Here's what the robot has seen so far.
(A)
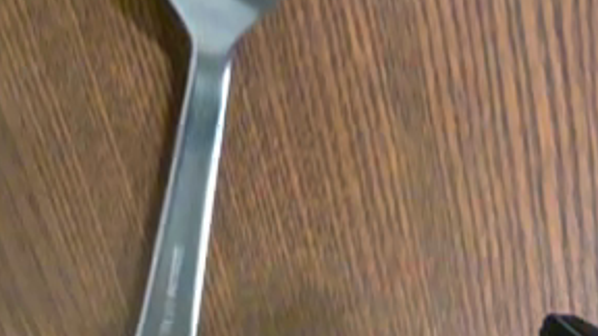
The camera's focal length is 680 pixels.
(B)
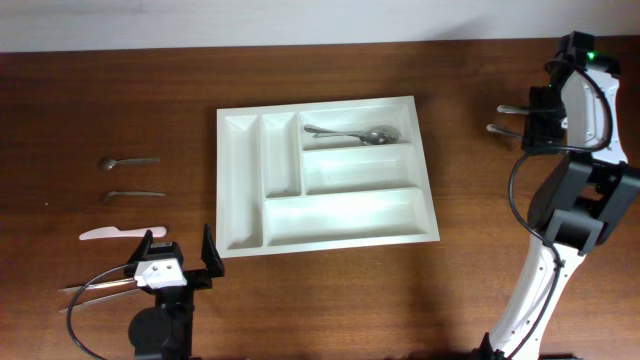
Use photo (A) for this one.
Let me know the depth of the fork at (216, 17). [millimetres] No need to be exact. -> 121mm
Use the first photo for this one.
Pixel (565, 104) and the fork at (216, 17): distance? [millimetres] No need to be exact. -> 68mm
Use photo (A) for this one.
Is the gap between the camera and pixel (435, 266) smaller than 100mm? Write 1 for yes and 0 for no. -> 0
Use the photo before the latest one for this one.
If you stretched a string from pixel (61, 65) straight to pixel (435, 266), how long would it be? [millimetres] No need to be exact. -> 88mm
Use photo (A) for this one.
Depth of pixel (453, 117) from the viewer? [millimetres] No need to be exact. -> 135mm
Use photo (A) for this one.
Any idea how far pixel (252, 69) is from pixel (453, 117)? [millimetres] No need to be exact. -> 40mm
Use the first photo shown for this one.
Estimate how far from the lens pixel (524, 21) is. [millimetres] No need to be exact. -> 128mm
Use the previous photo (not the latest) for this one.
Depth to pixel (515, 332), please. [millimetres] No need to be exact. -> 156mm
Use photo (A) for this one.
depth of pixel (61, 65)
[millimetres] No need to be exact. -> 131mm
